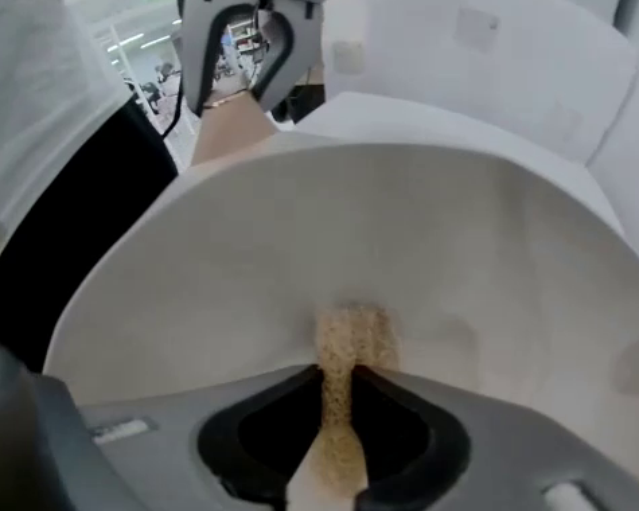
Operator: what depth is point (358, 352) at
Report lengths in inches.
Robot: 4.1 in.
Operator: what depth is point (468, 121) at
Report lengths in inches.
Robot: 8.3 in.
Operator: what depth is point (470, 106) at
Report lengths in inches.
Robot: 9.1 in.
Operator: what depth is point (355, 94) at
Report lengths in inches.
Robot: 10.6 in.
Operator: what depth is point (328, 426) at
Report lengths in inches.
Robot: 3.7 in.
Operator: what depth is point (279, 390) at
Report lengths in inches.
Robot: 2.9 in.
